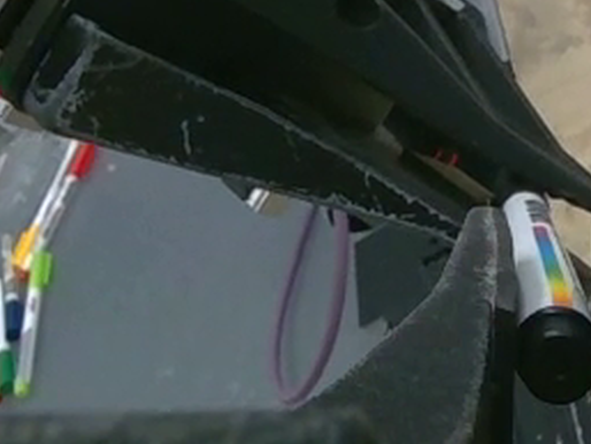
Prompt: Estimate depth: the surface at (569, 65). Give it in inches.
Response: about 23 inches

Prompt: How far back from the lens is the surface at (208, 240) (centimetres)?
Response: about 76 centimetres

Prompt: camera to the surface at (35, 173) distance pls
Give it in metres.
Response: about 0.97 metres

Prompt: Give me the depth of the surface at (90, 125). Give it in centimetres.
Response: about 21 centimetres

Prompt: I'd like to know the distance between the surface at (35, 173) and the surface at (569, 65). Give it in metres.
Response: about 0.54 metres

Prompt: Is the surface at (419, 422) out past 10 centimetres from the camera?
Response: no

